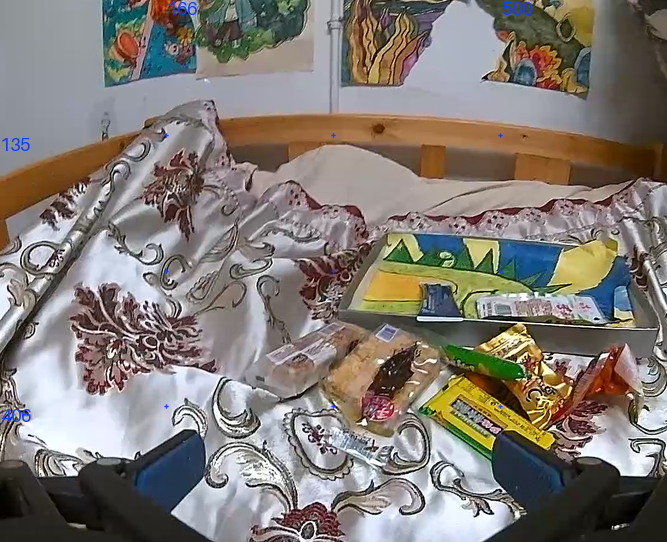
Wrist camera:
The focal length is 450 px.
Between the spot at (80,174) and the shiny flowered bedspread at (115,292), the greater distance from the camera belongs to the spot at (80,174).
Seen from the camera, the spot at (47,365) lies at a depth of 30.2 cm.
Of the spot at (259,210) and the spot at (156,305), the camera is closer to the spot at (156,305).
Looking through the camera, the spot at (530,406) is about 35.5 cm away.
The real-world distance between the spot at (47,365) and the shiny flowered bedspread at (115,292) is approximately 13.0 cm.
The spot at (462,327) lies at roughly 43.6 cm from the camera.
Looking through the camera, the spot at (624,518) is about 6.8 cm away.
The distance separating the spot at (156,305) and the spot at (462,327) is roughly 32.2 cm.
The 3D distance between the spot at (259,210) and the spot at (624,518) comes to 64.7 cm.
